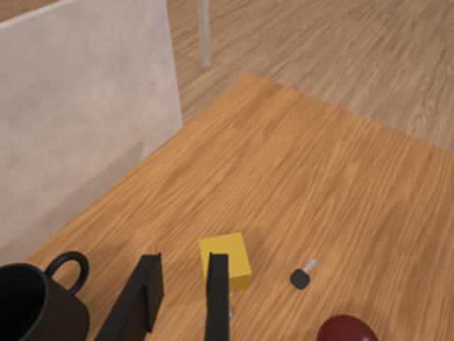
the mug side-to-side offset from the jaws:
left 8.3 inches
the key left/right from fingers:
right 4.4 inches
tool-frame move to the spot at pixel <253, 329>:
right 1.8 inches; down 7.7 inches; forward 7.5 inches
